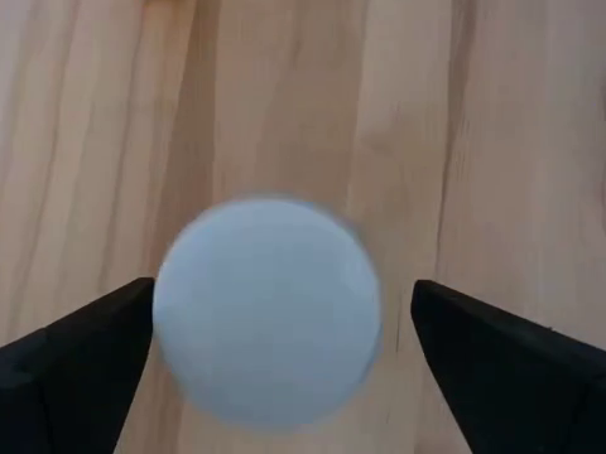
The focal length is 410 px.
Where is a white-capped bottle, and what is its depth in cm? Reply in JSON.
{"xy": [268, 309], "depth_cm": 8.5}
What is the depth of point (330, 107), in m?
0.21
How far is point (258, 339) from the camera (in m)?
0.08
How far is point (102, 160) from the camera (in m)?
0.21
